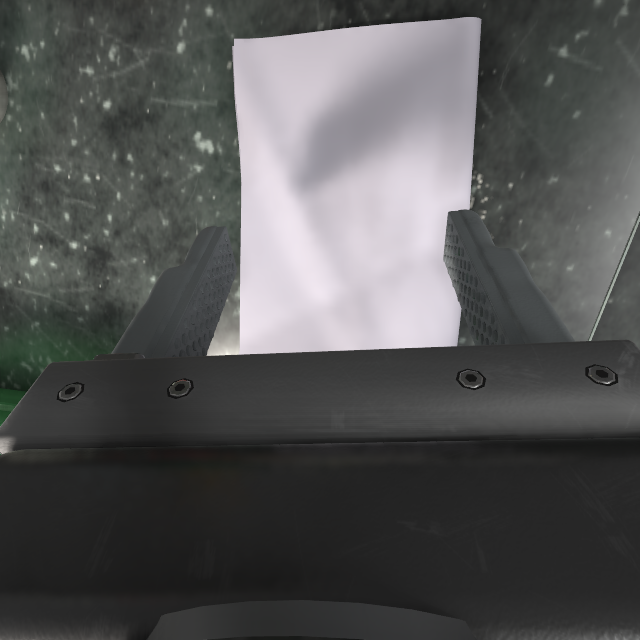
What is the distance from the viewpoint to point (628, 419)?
6.2 cm

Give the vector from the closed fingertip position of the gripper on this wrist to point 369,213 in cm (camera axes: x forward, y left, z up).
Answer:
(3.3, -1.7, 1.9)

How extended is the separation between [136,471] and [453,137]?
176 mm

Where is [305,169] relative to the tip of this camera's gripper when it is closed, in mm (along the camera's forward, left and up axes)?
(35, 13, 40)

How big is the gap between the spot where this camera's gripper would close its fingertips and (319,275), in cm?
4.3

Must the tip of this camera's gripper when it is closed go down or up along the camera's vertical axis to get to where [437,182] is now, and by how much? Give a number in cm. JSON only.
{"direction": "up", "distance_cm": 3.1}

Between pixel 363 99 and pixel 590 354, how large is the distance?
155 millimetres

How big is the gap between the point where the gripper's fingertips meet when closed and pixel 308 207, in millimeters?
45

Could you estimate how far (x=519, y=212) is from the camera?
0.614 feet

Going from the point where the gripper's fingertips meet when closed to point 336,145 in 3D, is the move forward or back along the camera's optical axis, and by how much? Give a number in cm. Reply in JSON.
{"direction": "forward", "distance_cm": 3.1}

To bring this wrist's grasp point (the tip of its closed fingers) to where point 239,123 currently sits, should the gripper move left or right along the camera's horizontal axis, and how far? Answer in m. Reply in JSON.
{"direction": "left", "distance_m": 0.044}

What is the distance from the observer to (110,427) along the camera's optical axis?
70 millimetres

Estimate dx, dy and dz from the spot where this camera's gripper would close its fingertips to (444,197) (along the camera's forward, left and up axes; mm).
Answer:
(26, -49, 24)

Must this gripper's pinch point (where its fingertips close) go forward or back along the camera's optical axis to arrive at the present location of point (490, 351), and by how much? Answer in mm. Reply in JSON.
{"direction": "back", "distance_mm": 86}

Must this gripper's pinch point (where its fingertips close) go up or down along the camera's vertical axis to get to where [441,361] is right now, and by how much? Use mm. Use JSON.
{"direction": "down", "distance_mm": 37}

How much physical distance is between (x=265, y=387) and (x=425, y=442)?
2.8 cm

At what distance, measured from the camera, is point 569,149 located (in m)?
0.18

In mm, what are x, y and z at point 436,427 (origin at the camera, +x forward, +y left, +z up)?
(64, -18, -16)

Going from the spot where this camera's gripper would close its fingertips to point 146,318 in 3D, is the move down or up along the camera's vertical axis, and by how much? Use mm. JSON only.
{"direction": "down", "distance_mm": 29}

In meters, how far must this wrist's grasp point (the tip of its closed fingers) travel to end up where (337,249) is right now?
0.04
